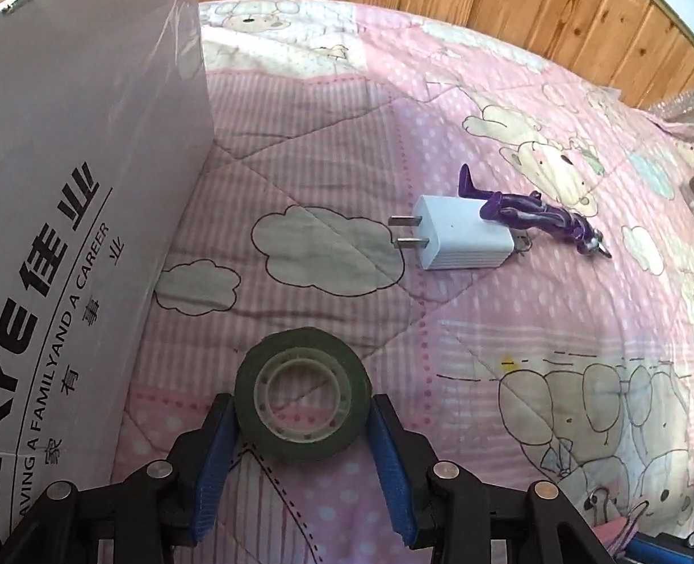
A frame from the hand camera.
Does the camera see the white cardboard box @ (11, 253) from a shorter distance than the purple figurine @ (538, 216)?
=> yes
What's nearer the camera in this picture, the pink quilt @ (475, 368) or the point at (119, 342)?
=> The point at (119, 342) is nearer the lens.
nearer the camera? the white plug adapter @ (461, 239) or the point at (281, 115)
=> It's the white plug adapter @ (461, 239).
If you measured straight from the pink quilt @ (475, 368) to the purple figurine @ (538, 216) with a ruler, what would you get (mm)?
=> 81 mm
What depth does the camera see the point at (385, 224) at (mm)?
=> 165 mm, roughly.
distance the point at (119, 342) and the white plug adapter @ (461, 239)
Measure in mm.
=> About 138 mm.
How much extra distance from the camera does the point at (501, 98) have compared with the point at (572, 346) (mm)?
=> It's 104 mm farther away.
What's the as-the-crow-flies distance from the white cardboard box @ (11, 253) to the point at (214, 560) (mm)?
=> Close to 115 mm.
